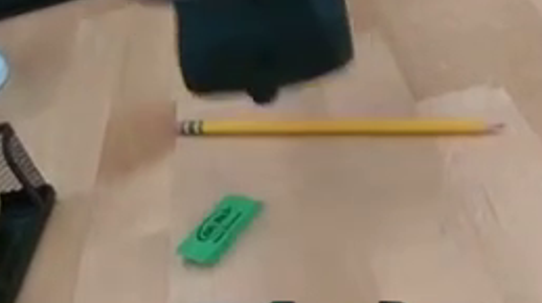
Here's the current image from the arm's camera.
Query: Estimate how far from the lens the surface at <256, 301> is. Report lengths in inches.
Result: 11.6in.
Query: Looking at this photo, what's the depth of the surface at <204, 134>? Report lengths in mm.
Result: 413mm.
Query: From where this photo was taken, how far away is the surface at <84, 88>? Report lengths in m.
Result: 0.500m.
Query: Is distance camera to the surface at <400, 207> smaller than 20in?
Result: Yes.
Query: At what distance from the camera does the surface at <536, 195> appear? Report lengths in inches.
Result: 12.0in.
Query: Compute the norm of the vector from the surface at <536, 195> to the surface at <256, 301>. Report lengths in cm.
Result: 13.6cm.
